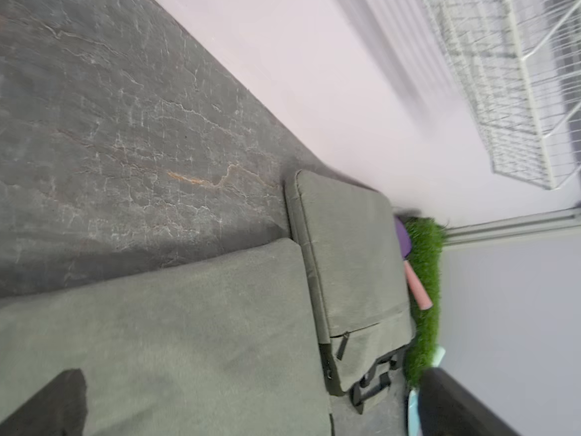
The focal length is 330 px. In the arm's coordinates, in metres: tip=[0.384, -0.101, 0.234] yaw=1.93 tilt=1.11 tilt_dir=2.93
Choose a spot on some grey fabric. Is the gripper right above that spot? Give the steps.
Grey fabric: pixel (191, 343)
Spot straight below the gripper: (33, 366)
Gap right in the image ≈ 0.123 m
Gap up in the image ≈ 0.012 m
Image right, in the arm's axes = (cos(yaw), sin(yaw)) = (cos(1.93), sin(1.93)) = (-0.352, 0.936)
Image up, in the arm's axes = (-sin(yaw), cos(yaw)) = (-0.936, -0.352)
Move = gap right · image right + gap up · image up = 0.123 · (-0.352, 0.936) + 0.012 · (-0.936, -0.352) = (-0.055, 0.111) m
Goal = tip + move = (0.384, -0.101) + (-0.055, 0.111) = (0.329, 0.010) m
Length of the move = √((-0.055)² + 0.111²) = 0.124 m
Lined up (within 0.02 m)? 0.124 ≥ 0.02, so no
